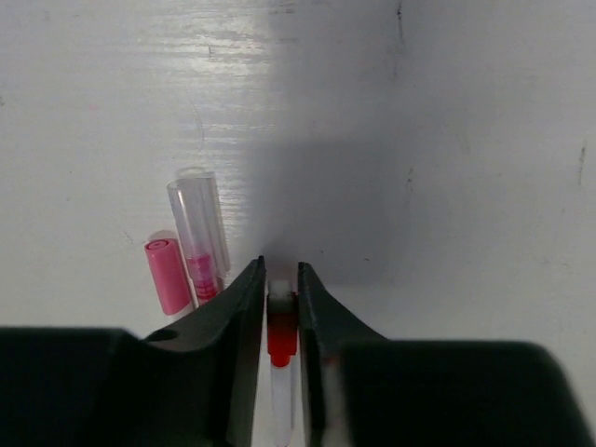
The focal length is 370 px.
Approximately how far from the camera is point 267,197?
141mm

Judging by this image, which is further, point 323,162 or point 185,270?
point 185,270

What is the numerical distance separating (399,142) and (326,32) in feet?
0.15

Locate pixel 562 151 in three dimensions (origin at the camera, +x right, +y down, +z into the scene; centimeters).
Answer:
(9.8, -2.7, 13.2)

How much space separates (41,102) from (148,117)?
0.04 metres

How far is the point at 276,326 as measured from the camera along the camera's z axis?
0.13 metres

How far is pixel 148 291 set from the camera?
160mm

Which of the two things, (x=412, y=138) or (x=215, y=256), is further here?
(x=215, y=256)

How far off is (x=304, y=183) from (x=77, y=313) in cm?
12.0

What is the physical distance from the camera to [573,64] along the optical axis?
12.0 centimetres

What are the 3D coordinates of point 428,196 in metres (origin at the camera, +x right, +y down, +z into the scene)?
(0.051, -0.011, 0.140)

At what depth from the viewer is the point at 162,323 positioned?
167 millimetres

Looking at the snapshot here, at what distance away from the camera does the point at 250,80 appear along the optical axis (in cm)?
12.4

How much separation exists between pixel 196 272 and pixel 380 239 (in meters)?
0.08

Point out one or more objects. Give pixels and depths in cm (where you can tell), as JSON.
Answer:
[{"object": "clear-ended pen", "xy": [197, 234]}, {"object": "pink-ended pen", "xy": [169, 276], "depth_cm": 15.0}]

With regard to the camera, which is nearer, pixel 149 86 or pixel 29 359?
pixel 29 359

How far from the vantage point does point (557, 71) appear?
0.12m

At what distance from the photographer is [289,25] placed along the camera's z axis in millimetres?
117
